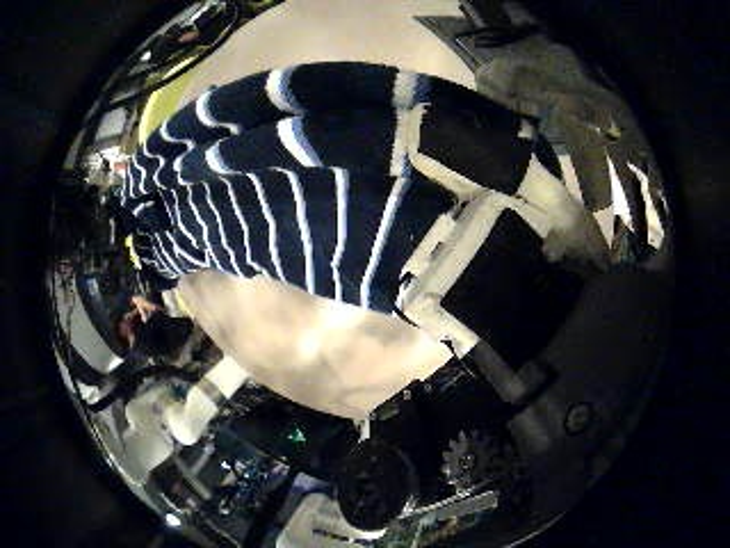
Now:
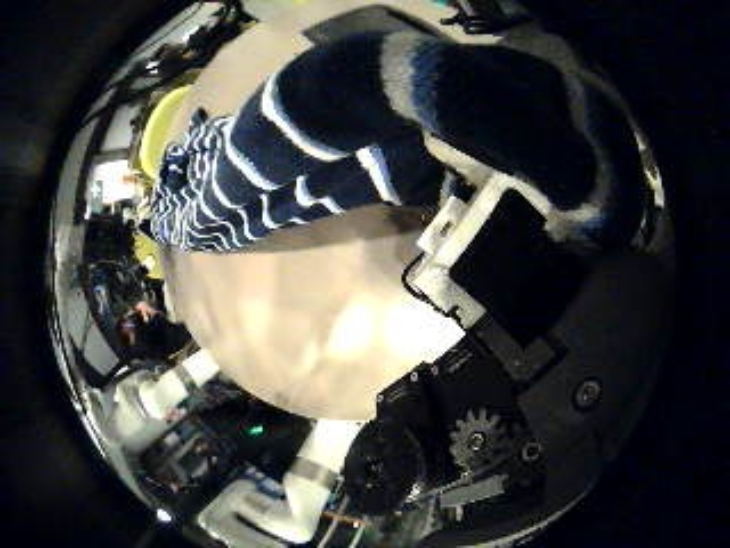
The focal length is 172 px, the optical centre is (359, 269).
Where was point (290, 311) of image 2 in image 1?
[407, 337]
